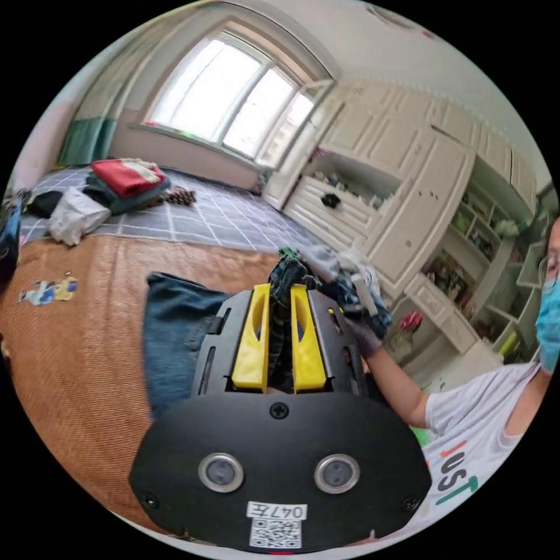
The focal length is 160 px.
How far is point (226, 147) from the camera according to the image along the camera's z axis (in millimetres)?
2538

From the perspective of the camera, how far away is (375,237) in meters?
2.024

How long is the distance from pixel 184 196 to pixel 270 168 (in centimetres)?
241.8

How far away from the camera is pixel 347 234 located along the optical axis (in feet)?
7.416

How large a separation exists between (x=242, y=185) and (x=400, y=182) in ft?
9.950

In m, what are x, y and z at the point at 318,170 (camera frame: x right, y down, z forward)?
(0.721, -2.242, 2.736)

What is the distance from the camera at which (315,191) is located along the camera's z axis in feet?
8.292

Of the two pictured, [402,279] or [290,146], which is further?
[290,146]

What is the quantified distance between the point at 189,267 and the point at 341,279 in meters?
1.044

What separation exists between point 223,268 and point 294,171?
2.775 meters

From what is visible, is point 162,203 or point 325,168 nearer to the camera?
point 162,203

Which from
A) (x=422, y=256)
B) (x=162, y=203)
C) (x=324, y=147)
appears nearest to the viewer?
(x=162, y=203)

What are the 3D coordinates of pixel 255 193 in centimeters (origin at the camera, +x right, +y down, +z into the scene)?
(-58.7, -206.6, 339.3)

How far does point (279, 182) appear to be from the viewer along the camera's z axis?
2907 mm

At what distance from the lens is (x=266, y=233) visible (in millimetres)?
1718

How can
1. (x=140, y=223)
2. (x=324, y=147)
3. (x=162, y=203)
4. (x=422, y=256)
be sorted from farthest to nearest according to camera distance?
(x=324, y=147) > (x=422, y=256) > (x=162, y=203) > (x=140, y=223)

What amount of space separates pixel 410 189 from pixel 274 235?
2001 millimetres

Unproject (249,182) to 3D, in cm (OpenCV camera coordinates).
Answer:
(-70.5, -227.0, 322.4)

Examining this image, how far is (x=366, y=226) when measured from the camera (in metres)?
2.084

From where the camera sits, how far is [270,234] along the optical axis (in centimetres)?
175.2

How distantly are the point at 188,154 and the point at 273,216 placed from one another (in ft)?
6.378

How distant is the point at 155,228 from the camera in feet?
2.330

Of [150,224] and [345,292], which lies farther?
[345,292]
